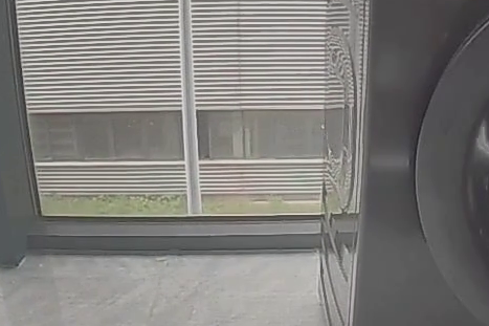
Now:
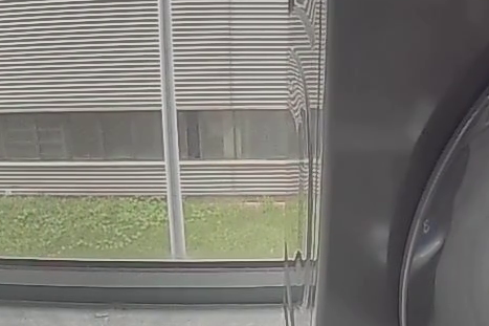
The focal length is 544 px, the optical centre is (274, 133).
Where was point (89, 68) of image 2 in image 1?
[154, 50]
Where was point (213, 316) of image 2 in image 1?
[255, 258]
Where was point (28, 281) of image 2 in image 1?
[96, 233]
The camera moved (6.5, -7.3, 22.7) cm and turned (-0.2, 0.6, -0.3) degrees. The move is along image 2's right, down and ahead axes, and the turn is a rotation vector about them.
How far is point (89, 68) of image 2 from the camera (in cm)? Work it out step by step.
Same point in image 1: (154, 50)
Lens distortion: too large to triangulate
Estimated depth: about 101.1 cm
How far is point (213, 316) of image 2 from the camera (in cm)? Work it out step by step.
Same point in image 1: (255, 258)
Lens distortion: too large to triangulate
Estimated depth: about 107.1 cm
